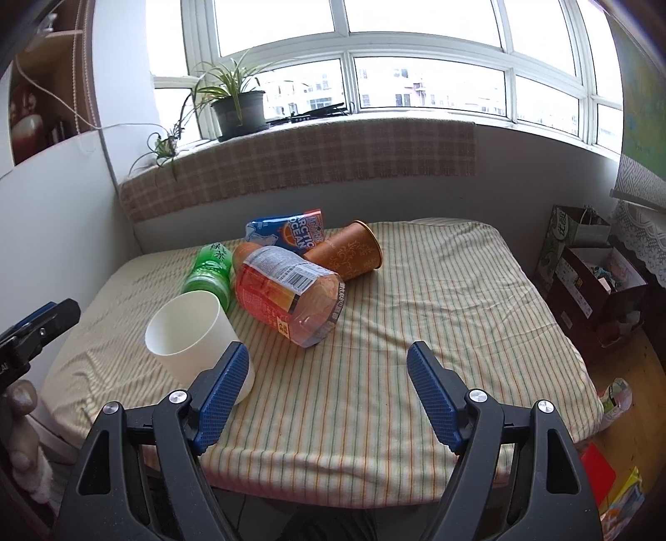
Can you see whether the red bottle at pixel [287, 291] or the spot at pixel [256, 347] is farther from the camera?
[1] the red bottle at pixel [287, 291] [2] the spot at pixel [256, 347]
[2]
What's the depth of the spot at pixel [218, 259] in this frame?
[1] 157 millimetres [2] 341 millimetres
[2]
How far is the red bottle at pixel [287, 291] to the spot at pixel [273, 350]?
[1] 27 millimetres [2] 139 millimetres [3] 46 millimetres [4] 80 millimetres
[4]
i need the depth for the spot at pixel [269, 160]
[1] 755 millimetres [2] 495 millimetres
[2]
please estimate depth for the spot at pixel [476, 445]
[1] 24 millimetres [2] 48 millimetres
[2]
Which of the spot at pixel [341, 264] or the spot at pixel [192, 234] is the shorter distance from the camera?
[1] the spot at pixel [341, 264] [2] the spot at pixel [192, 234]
[1]
